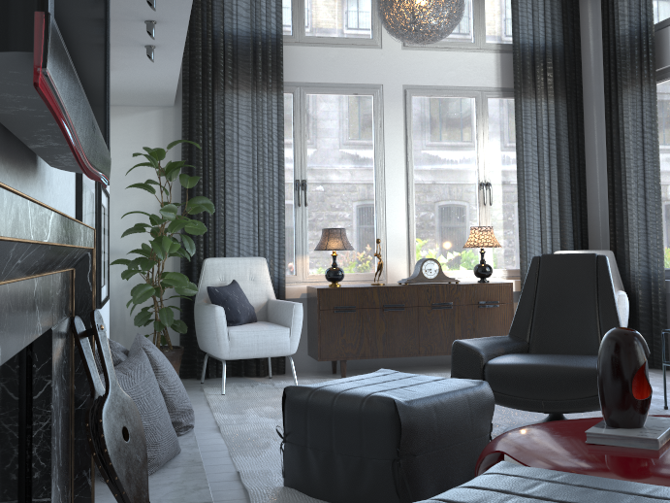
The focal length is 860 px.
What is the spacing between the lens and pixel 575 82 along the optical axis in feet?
21.6

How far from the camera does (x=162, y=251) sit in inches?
207

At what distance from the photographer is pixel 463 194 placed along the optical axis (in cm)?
651

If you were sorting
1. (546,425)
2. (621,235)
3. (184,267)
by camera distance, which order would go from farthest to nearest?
(621,235)
(184,267)
(546,425)

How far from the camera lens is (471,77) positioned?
6501mm

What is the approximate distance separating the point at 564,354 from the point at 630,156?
2.70m

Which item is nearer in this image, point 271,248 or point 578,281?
point 578,281

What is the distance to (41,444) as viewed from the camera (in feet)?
5.22

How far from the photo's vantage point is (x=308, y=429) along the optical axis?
305 cm

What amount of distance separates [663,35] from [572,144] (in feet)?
3.45

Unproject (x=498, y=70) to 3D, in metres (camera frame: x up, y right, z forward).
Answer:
(1.40, 1.27, 6.55)

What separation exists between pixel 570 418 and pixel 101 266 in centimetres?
240

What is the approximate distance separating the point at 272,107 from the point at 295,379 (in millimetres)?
1939

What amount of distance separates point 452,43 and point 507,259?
171 cm

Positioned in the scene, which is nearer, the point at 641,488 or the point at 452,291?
the point at 641,488

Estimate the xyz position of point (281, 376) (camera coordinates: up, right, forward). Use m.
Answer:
(-0.85, -0.37, 6.01)

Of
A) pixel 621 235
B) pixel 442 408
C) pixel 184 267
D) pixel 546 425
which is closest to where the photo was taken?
pixel 546 425

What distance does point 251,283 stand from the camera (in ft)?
19.2

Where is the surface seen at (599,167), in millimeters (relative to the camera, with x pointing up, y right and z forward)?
(662, 2090, 6726)

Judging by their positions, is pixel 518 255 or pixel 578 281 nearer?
pixel 578 281

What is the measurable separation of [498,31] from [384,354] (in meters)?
2.68

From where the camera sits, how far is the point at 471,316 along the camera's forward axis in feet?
19.6

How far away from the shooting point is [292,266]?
245 inches
